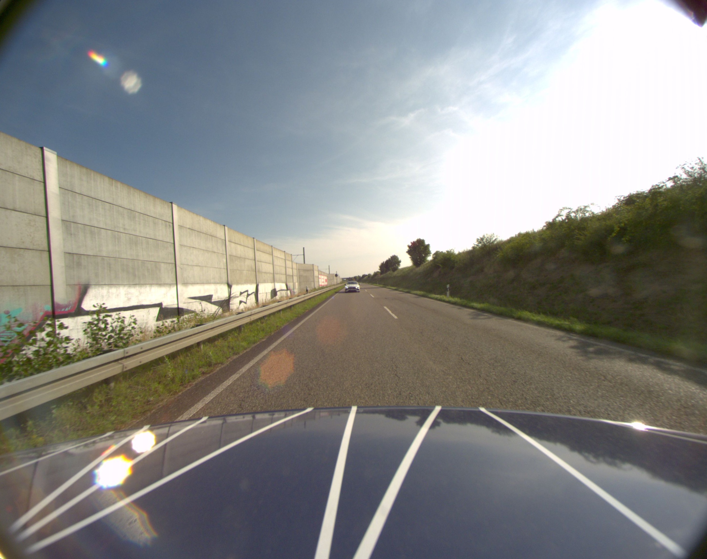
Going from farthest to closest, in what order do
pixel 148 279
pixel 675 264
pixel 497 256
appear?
1. pixel 497 256
2. pixel 148 279
3. pixel 675 264

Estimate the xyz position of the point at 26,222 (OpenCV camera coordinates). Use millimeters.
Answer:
(-9026, -1638, 6831)

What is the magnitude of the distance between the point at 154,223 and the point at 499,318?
15.1m

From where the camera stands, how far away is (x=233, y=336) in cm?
730

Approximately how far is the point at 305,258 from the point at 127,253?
36.8 meters

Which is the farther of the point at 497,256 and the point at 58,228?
the point at 497,256

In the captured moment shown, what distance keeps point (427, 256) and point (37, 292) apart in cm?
5247

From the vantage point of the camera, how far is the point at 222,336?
572cm

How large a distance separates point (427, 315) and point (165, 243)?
1251 centimetres

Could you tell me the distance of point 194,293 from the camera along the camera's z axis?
1369 centimetres

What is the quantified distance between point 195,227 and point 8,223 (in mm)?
7746

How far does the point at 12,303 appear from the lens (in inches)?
254

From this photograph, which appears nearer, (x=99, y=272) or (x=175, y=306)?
(x=99, y=272)

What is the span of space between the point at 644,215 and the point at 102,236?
2024 centimetres

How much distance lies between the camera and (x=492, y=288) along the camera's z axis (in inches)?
659

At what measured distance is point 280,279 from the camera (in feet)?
96.0

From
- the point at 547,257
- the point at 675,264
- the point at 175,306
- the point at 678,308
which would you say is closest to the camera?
the point at 678,308

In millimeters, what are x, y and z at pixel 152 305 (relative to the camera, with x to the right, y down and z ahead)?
(-8814, 1016, 10794)

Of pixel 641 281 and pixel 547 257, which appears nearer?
pixel 641 281

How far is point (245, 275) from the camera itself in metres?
20.2

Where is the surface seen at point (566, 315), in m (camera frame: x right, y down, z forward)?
(8.02, 1.27, 9.43)

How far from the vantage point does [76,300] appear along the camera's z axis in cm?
793

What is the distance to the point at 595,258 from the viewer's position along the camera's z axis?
38.0 ft
